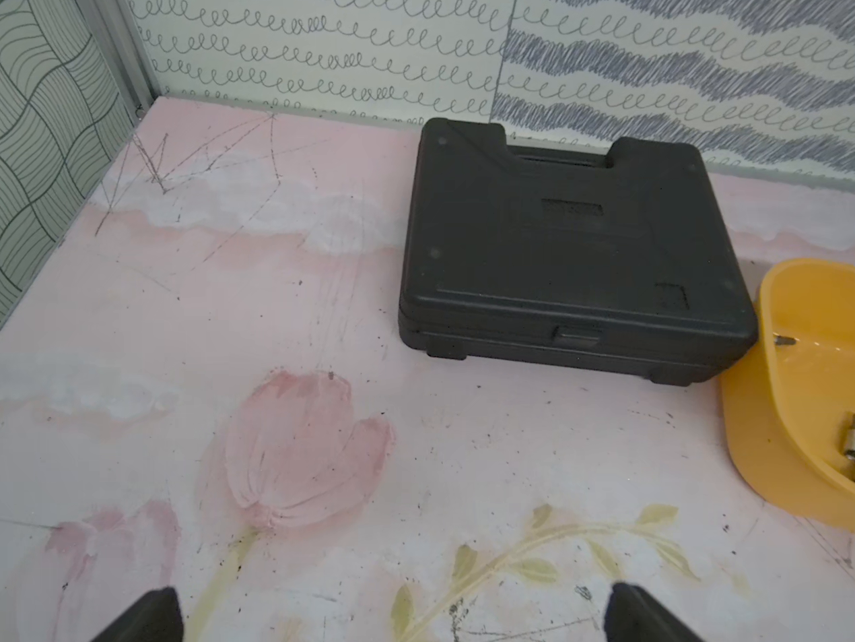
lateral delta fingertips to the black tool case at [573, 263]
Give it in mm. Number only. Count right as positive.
121
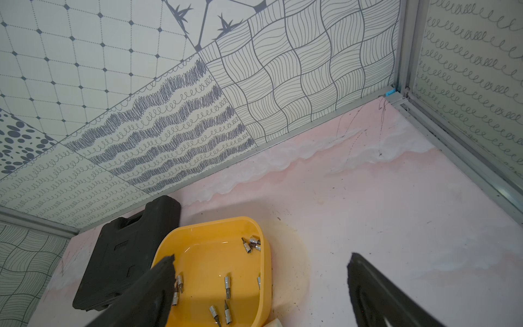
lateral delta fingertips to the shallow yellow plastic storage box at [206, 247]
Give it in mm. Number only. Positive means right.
-120
